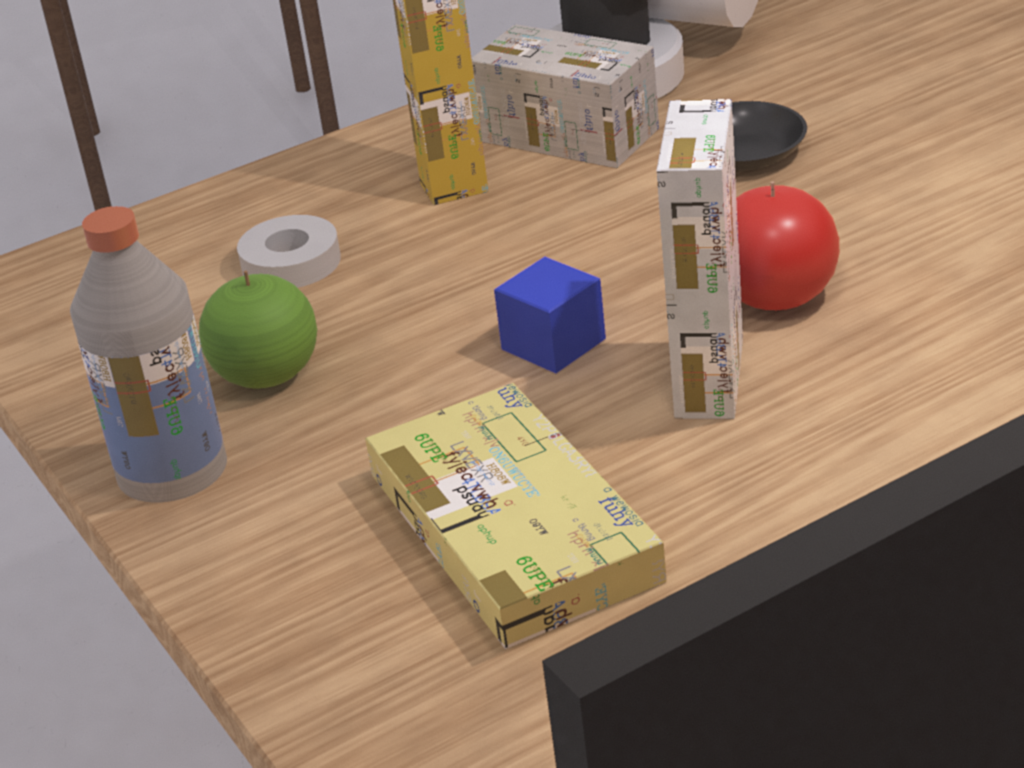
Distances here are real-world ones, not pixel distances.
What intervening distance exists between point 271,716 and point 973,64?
33.00 inches

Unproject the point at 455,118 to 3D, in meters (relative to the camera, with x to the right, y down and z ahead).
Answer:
(-0.041, -0.193, 1.427)

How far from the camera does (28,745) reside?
2.20m

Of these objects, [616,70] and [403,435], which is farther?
[616,70]

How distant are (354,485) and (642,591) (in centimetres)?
20.6

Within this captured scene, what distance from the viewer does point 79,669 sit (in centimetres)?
229.5

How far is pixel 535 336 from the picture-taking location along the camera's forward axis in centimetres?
125.6

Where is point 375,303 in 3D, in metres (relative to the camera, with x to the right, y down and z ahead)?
(-0.094, -0.056, 1.356)

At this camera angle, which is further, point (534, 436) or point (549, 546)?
point (534, 436)

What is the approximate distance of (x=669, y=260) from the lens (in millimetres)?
1142

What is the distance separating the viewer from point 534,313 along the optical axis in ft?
4.08

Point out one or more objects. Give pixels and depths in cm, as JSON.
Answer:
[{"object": "box", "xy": [515, 514], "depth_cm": 110.0}]

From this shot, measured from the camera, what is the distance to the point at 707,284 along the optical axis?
45.19 inches

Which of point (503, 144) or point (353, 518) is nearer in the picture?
point (353, 518)

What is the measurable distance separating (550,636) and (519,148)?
0.56 metres

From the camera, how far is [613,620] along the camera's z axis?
1.06 m

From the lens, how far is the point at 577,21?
5.060 feet

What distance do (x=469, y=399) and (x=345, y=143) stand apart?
0.43m
